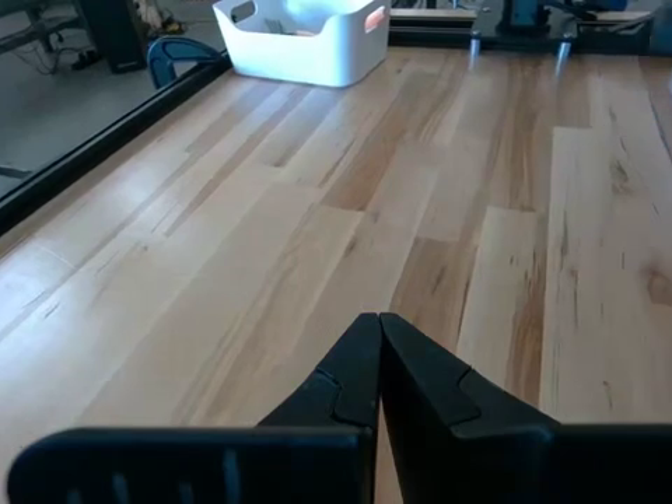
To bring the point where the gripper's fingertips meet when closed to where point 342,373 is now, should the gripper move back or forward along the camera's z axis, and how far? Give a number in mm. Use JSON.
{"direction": "back", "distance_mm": 37}

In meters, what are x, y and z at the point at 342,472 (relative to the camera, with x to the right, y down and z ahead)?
(0.000, 0.017, 0.035)

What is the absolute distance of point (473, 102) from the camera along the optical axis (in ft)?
1.575

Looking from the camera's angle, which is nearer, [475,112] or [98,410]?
[98,410]

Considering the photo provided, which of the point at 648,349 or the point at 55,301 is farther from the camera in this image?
the point at 55,301

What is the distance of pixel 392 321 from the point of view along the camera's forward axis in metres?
0.100

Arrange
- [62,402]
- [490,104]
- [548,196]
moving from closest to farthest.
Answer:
[62,402]
[548,196]
[490,104]

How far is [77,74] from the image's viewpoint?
3384 mm

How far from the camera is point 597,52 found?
0.550 m

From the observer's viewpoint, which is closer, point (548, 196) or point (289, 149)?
point (548, 196)

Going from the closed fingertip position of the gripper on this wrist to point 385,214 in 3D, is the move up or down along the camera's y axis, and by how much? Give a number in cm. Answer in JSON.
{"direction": "up", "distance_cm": 4.8}

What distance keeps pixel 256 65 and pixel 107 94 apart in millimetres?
2984

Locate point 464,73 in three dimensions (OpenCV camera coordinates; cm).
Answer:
(15.3, -21.3, 54.1)

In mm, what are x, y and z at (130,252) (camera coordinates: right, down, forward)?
(-154, 1, 341)

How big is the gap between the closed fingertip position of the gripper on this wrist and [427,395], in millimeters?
43

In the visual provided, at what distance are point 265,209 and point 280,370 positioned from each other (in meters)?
0.155

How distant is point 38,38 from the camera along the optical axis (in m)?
3.382

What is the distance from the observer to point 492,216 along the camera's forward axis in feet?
1.100

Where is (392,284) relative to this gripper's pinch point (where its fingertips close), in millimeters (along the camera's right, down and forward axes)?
(26, 1, 183)

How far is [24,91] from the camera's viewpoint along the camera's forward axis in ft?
10.570

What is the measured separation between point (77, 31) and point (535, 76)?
4.161 m

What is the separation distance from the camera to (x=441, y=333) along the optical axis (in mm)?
260

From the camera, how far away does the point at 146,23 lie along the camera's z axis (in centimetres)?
379.6

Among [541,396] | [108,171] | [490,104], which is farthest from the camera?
[490,104]

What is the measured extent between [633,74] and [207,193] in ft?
1.569

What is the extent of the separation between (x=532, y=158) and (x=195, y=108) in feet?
1.229

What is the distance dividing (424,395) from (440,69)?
562 millimetres
